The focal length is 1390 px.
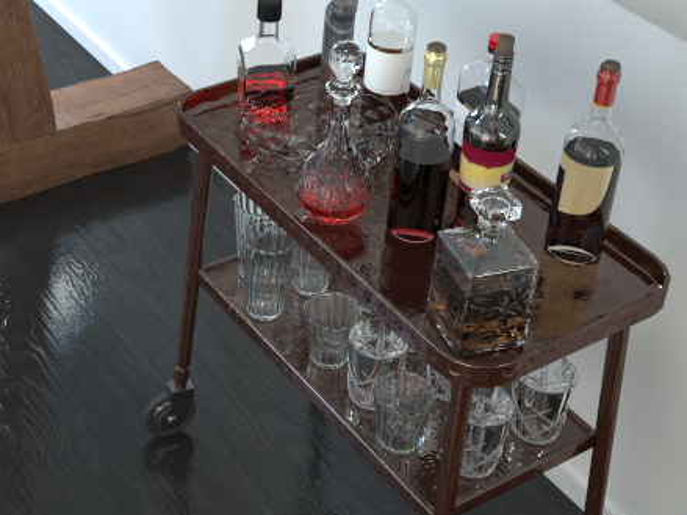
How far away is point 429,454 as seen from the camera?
2.12m

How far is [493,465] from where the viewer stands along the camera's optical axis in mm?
2091

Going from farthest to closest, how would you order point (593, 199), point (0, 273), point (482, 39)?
1. point (0, 273)
2. point (482, 39)
3. point (593, 199)

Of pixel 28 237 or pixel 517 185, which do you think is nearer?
pixel 517 185

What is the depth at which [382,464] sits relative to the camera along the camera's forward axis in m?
2.09

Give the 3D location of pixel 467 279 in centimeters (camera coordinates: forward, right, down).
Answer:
(176, 15, 3)

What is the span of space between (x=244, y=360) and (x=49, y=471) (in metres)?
0.48

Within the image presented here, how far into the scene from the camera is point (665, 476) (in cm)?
241

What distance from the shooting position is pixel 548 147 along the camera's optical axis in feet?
7.80

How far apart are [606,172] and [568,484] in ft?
2.89

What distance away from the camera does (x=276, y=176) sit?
213cm

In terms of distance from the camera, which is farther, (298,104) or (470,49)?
(470,49)

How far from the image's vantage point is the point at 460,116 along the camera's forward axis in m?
2.08

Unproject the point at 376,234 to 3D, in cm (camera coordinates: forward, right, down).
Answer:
(203, 5, -3)

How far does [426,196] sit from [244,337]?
102 cm

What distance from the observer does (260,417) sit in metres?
2.72

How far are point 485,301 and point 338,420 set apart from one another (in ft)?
1.51

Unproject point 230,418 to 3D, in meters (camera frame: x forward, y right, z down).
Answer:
(2.71, -0.22, 0.31)

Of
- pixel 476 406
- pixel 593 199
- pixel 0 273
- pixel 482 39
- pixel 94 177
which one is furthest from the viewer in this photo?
pixel 94 177

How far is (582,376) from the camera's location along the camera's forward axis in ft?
8.22

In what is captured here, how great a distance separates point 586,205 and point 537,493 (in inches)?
33.5

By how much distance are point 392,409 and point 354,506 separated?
48 cm

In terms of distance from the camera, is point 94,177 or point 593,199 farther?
point 94,177
